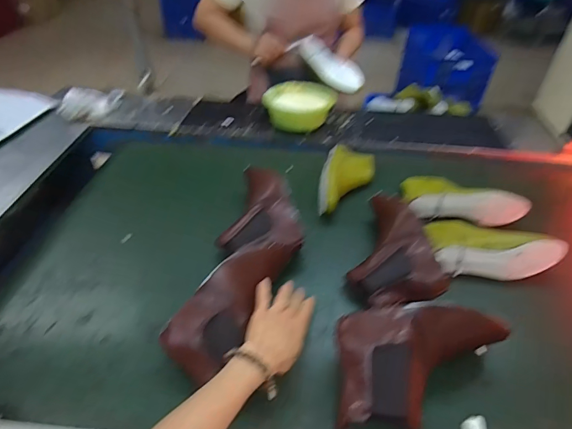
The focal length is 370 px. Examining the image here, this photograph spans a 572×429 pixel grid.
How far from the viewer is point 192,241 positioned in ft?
2.63

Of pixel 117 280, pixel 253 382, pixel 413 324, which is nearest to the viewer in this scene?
pixel 253 382

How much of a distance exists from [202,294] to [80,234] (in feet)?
1.25

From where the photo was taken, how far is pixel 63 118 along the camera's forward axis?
1.07 metres

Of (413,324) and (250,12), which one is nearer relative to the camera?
(413,324)

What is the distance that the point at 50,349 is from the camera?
1.965ft

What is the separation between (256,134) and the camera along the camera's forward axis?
3.436ft

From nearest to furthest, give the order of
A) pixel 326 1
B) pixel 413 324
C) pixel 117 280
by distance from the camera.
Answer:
pixel 413 324
pixel 117 280
pixel 326 1

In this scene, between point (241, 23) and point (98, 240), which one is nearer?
point (98, 240)

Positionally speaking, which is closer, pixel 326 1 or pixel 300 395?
pixel 300 395

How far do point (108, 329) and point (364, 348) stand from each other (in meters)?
0.41

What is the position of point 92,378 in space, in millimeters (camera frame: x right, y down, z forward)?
(-286, 244, 561)

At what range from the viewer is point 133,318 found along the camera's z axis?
63.7 centimetres

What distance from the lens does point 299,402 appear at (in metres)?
0.56

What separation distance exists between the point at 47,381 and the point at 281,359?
0.36 metres

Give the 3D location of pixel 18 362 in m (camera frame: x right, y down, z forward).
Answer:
(-0.410, 0.227, 0.585)

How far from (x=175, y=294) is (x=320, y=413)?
0.33m

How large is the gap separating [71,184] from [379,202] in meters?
0.95

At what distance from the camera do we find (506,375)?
0.60 meters

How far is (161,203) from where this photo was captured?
838 mm

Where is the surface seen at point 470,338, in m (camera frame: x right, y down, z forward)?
(0.267, 0.179, 0.535)

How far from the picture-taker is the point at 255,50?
45.36 inches

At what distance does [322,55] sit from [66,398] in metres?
1.02
